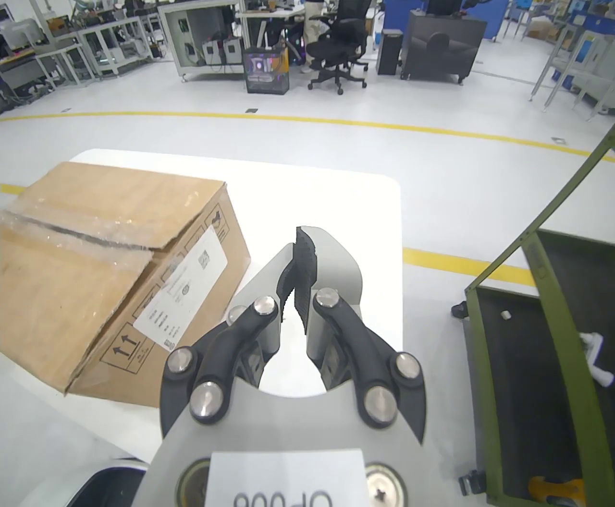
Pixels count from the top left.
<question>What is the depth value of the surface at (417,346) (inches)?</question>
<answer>From the viewpoint of this photo, the surface at (417,346) is 34.4in away.</answer>
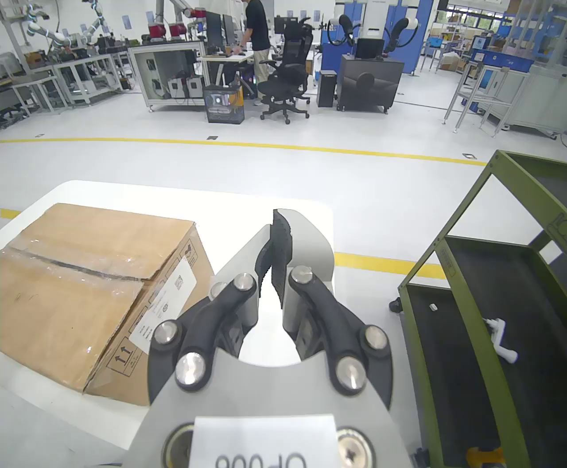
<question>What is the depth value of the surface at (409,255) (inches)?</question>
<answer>From the viewpoint of this photo, the surface at (409,255) is 46.2in away.</answer>
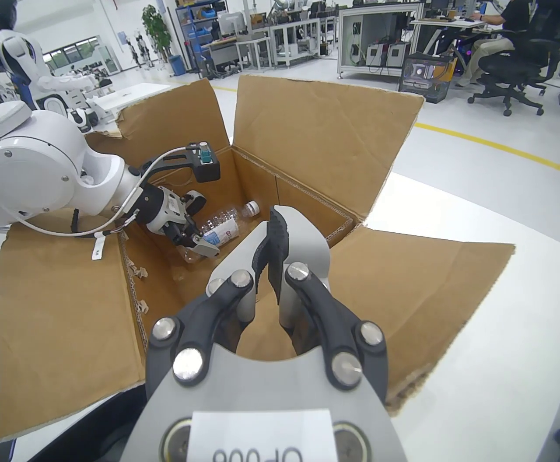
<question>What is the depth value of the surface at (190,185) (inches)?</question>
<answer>From the viewpoint of this photo, the surface at (190,185) is 15.7in away.</answer>
